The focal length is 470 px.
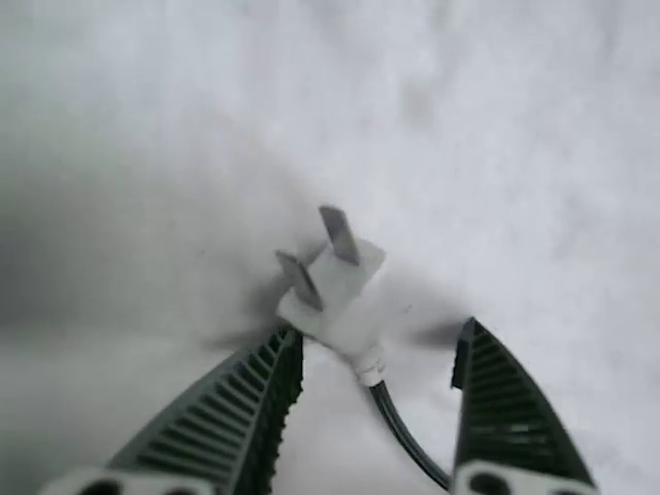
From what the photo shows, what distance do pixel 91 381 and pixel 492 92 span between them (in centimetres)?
10.7

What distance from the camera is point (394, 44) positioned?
0.079 metres

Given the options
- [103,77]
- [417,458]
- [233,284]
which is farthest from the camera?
[417,458]

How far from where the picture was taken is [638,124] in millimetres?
90

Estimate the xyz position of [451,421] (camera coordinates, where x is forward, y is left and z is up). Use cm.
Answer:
(13.2, -3.7, -5.0)

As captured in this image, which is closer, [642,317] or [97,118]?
[97,118]

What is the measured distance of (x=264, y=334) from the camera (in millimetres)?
109

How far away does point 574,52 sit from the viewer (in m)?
0.082

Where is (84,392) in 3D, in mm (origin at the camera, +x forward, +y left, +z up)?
(113, 56, -36)

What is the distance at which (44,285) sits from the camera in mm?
97

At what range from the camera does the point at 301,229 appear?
95 mm

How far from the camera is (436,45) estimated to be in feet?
0.263

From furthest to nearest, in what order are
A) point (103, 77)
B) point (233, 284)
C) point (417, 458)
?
point (417, 458) → point (233, 284) → point (103, 77)

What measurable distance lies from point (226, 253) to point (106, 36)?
44 millimetres

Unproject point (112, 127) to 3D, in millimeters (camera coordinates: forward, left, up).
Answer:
(82, 36, 20)

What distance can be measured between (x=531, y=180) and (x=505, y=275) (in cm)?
2.3

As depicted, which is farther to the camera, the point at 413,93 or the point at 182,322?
the point at 182,322

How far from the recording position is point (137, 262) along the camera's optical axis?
0.315ft

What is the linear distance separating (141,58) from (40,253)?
44mm

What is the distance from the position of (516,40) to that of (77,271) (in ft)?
0.307

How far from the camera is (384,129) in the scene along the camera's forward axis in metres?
0.086

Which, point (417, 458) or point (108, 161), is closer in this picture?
point (108, 161)

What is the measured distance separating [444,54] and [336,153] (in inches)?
0.99
